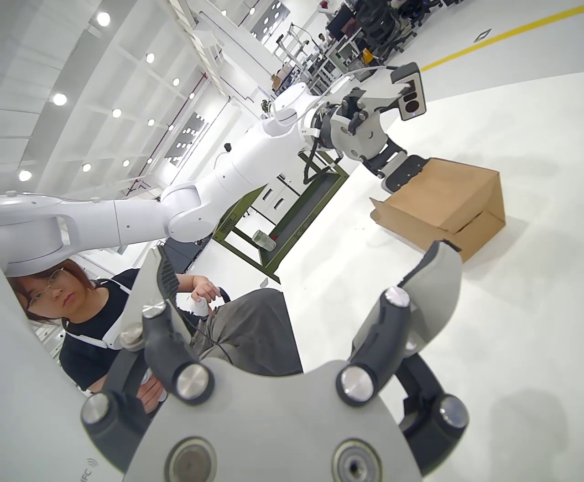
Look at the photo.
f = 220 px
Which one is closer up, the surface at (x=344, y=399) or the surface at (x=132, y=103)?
surface at (x=344, y=399)

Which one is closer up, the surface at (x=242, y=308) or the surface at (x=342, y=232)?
surface at (x=342, y=232)

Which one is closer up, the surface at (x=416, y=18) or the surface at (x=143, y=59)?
surface at (x=416, y=18)

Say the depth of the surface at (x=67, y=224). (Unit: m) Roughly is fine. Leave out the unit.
0.35

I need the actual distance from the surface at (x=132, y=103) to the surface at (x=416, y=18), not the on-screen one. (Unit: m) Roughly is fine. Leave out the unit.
5.66

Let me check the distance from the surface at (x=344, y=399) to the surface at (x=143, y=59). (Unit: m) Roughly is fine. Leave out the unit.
5.93

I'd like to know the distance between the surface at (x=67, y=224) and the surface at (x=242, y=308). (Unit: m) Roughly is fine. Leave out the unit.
0.49

